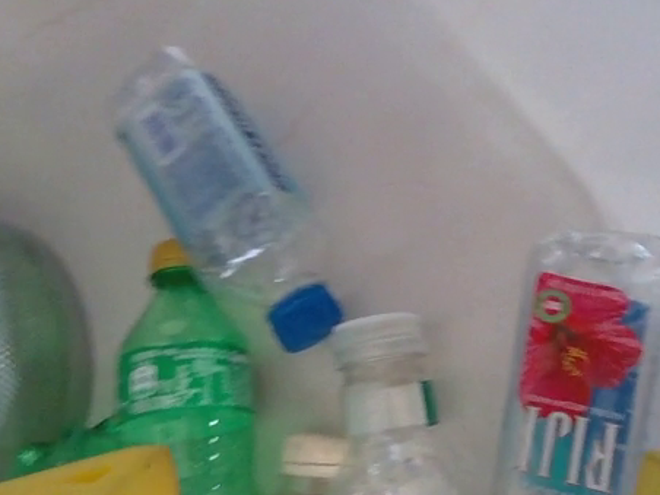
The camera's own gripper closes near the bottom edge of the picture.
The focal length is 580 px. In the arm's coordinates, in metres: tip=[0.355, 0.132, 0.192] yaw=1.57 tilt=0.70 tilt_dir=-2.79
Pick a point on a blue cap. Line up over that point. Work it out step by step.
Blue cap: at (304, 317)
Going straight down, the gripper lands at: (501, 422)
Error right in the image: about -0.088 m
Error up in the image: about 0.042 m
Image right, in the arm's axes = (cos(yaw), sin(yaw)) = (cos(1.57), sin(1.57)) = (0.001, 1.000)
Image up, in the arm's axes = (-sin(yaw), cos(yaw)) = (-1.000, 0.001)
Move = error right * image right + error up * image up = -0.088 * (0.001, 1.000) + 0.042 * (-1.000, 0.001) = (-0.042, -0.088) m
New position = tip + move = (0.355, 0.132) + (-0.042, -0.088) = (0.313, 0.044) m
Length of the move = sqrt((-0.042)^2 + (-0.088)^2) = 0.098 m
Already lined up (within 0.02 m)? 0.098 >= 0.02, so no
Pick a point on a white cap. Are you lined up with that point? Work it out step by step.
White cap: at (310, 454)
Going straight down, the gripper lands at: (501, 422)
Error right in the image: about -0.087 m
Error up in the image: about -0.018 m
Image right, in the arm's axes = (cos(yaw), sin(yaw)) = (cos(1.57), sin(1.57)) = (0.001, 1.000)
Image up, in the arm's axes = (-sin(yaw), cos(yaw)) = (-1.000, 0.001)
Move = error right * image right + error up * image up = -0.087 * (0.001, 1.000) + (-0.018) * (-1.000, 0.001) = (0.018, -0.087) m
New position = tip + move = (0.355, 0.132) + (0.018, -0.087) = (0.373, 0.045) m
Length of the move = sqrt(0.018^2 + (-0.087)^2) = 0.089 m
Lined up (within 0.02 m)? 0.089 >= 0.02, so no
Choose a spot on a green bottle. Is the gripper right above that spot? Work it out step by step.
Green bottle: at (184, 367)
Going straight down, the gripper lands at: (501, 422)
Error right in the image: about -0.135 m
Error up in the image: about 0.020 m
Image right, in the arm's axes = (cos(yaw), sin(yaw)) = (cos(1.57), sin(1.57)) = (0.001, 1.000)
Image up, in the arm's axes = (-sin(yaw), cos(yaw)) = (-1.000, 0.001)
Move = error right * image right + error up * image up = -0.135 * (0.001, 1.000) + 0.020 * (-1.000, 0.001) = (-0.020, -0.135) m
New position = tip + move = (0.355, 0.132) + (-0.020, -0.135) = (0.335, -0.003) m
Length of the move = sqrt((-0.020)^2 + (-0.135)^2) = 0.136 m
Lined up (within 0.02 m)? 0.136 >= 0.02, so no
